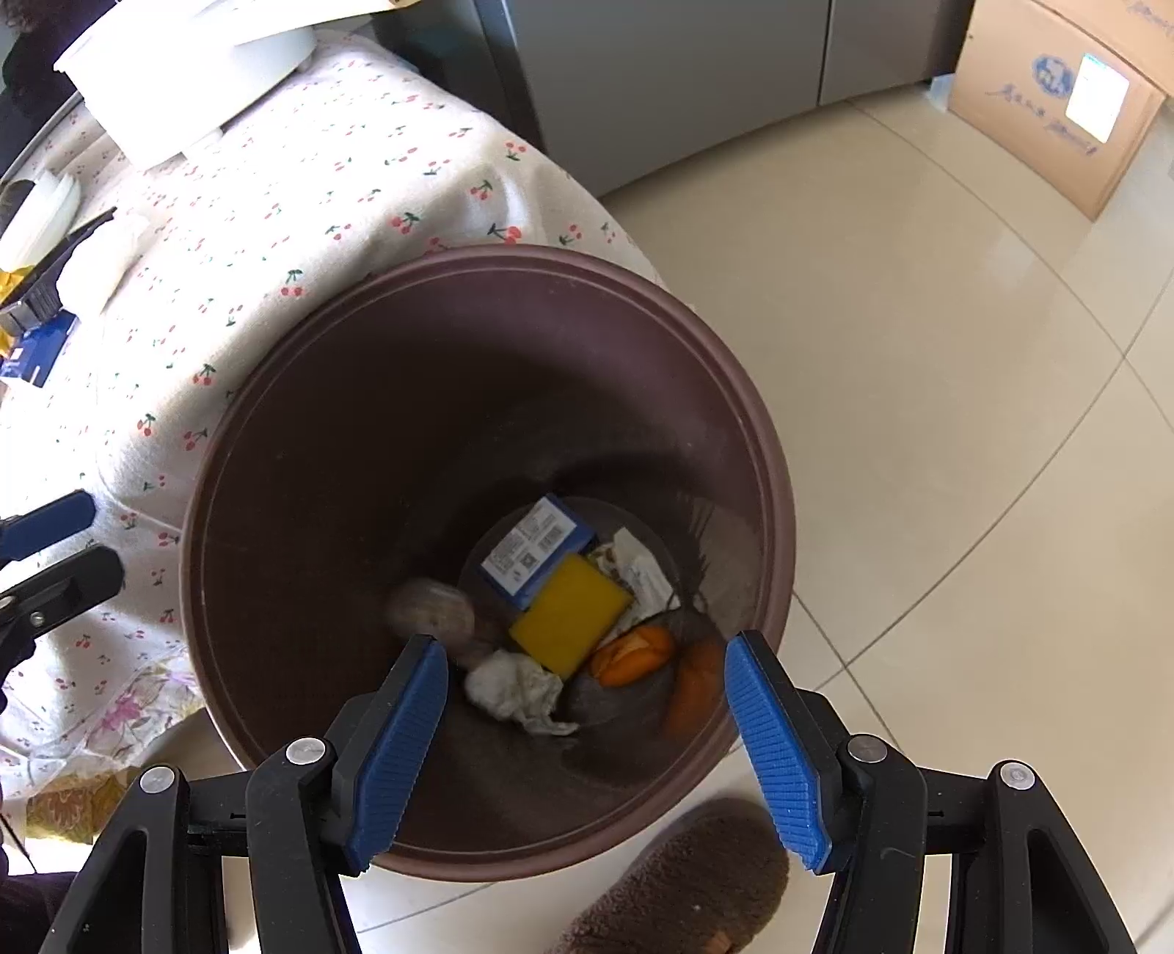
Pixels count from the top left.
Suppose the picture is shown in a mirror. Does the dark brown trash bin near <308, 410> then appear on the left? No
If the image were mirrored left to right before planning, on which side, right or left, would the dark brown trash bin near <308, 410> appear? Right
